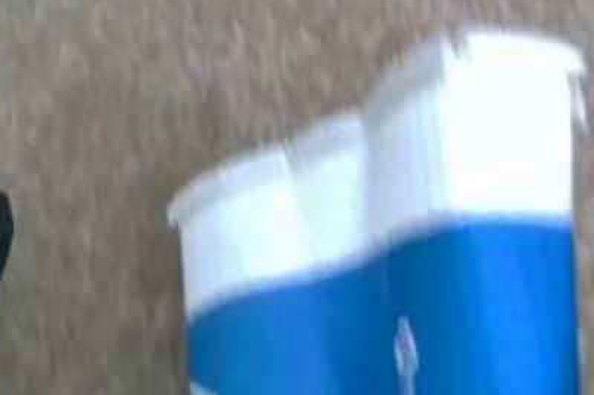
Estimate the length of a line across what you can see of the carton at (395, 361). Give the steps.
Real span ≈ 7.1 cm
Edge pixels: (188, 365), (580, 359)
Apparent span = √((580 − 188)² + (365 − 359)²) = 392 px
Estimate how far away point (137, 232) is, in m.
0.18
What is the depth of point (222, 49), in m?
0.21
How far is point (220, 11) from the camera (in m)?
0.21
